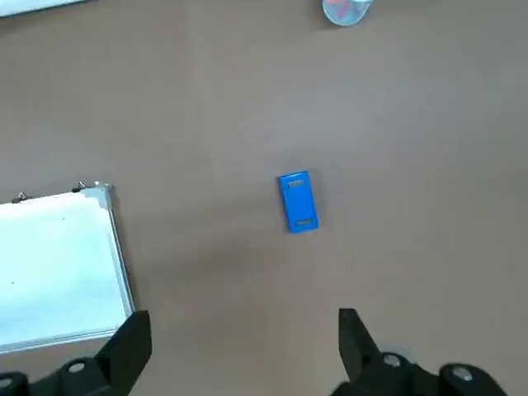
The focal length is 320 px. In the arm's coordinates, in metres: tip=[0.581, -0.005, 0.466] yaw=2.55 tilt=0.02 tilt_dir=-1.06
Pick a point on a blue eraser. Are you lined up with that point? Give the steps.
Blue eraser: at (295, 187)
Where the gripper would land: (266, 202)
Error right in the image ~ 0.054 m
Error up in the image ~ 0.030 m
Image right, in the arm's axes = (cos(yaw), sin(yaw)) = (cos(2.55), sin(2.55)) = (-0.830, 0.558)
Image up, in the arm's axes = (-sin(yaw), cos(yaw)) = (-0.558, -0.830)
Move = error right * image right + error up * image up = 0.054 * (-0.830, 0.558) + 0.030 * (-0.558, -0.830) = (-0.062, 0.005) m
Target = tip + move = (0.581, -0.005) + (-0.062, 0.005) = (0.519, 0.000) m
Distance to move = sqrt((-0.062)**2 + 0.005**2) = 0.062 m
Lined up (within 0.02 m)? 0.062 >= 0.02, so no
